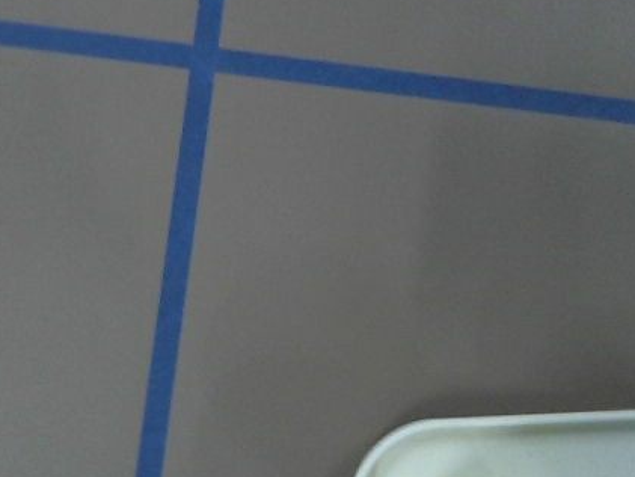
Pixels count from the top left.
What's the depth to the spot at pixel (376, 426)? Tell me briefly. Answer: It's about 26.9 centimetres away.
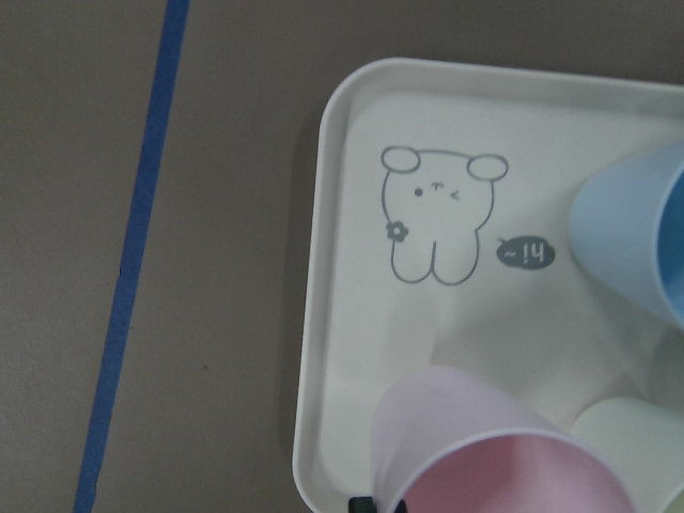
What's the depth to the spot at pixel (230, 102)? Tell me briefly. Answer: It's about 25.3 centimetres away.
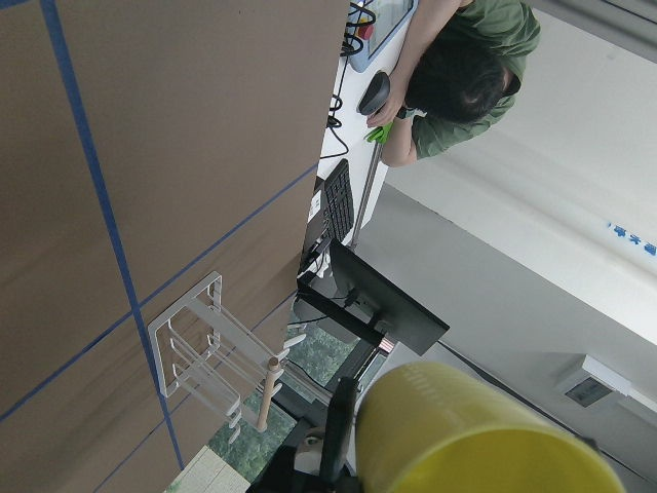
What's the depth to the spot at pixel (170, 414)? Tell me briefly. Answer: It's about 91.5 centimetres away.
